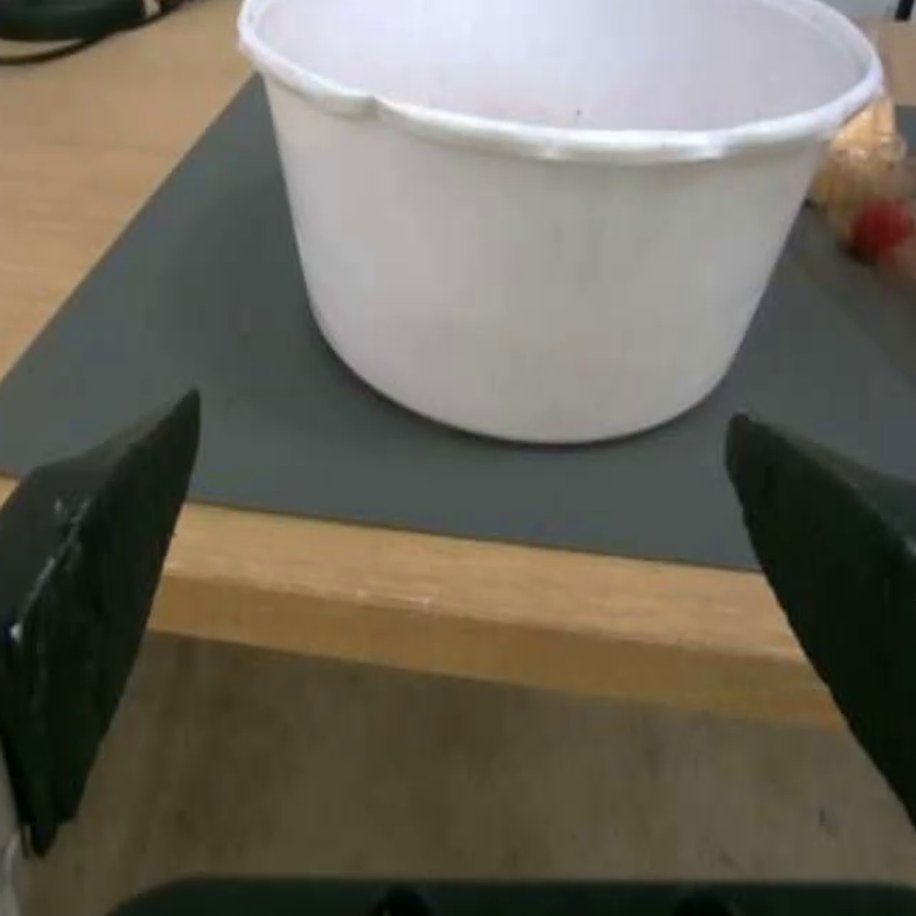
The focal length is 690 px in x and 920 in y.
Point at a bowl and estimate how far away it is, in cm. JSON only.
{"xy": [549, 206], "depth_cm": 18.5}
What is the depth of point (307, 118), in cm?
21.0
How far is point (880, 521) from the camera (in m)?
0.089
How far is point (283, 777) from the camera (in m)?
1.005
